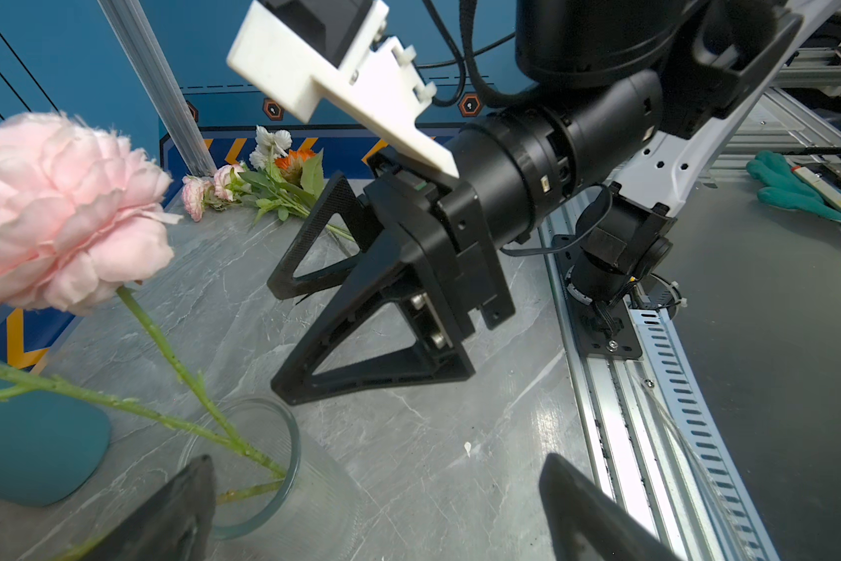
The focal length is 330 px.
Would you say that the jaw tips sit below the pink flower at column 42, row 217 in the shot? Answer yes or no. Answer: Yes.
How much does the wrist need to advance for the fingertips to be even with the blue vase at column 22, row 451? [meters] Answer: ~0.152 m.
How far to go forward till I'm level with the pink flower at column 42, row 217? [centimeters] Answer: ~4.1 cm.
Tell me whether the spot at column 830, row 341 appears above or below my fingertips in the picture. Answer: Above.
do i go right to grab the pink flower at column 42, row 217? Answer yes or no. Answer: No.
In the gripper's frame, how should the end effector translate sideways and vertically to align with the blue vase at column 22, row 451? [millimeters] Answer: Left: 325 mm; down: 180 mm.
